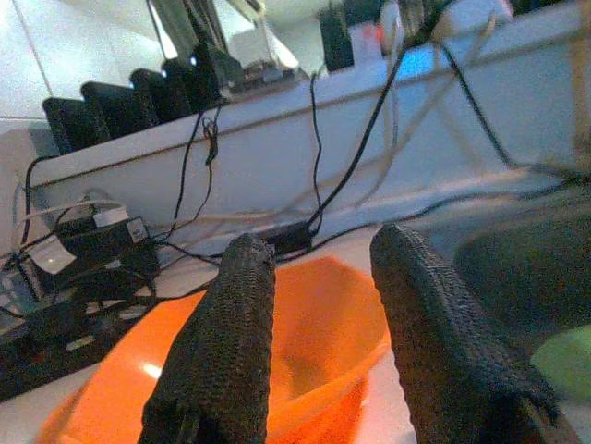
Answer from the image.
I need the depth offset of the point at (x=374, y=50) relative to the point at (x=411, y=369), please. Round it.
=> 47 cm.
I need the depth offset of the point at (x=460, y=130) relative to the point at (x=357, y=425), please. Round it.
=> 30 cm.
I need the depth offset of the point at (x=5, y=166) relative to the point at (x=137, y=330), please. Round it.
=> 34 cm.
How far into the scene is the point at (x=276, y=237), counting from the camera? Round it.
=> 55 cm.
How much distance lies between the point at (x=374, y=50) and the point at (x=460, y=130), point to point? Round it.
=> 17 cm.
